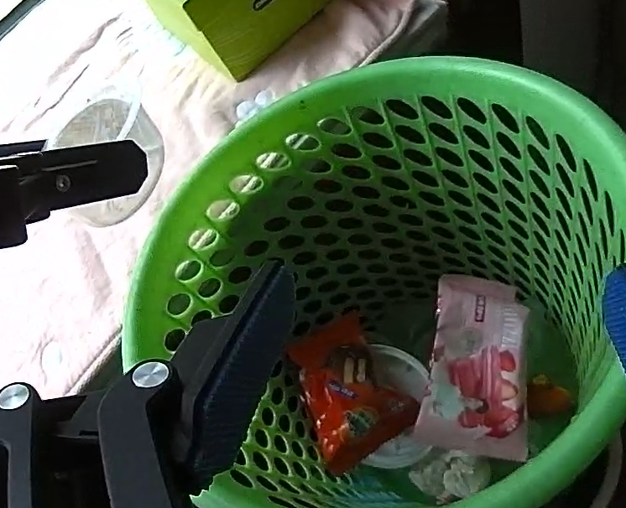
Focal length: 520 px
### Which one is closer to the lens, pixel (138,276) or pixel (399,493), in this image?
pixel (138,276)

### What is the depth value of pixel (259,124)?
~12.6 inches

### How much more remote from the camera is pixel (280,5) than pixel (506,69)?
~5.1 inches

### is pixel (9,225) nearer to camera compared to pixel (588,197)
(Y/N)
Y

